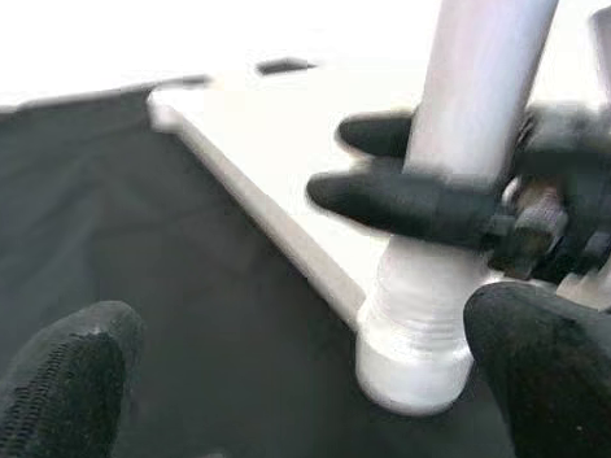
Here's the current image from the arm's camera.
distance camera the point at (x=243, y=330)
About 31 centimeters
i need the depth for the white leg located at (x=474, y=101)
About 19 centimeters
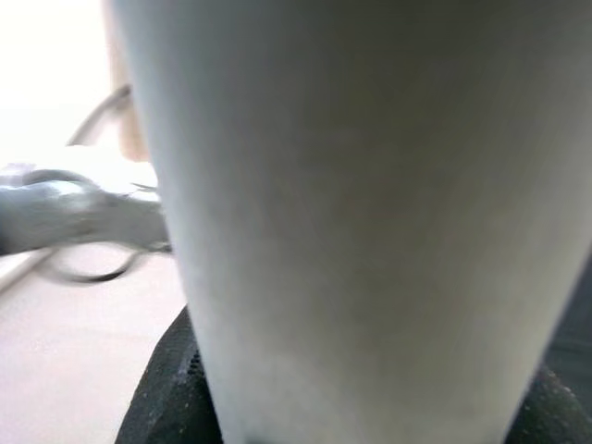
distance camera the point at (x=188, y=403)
About 6 centimeters
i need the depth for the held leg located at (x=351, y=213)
About 5 centimeters
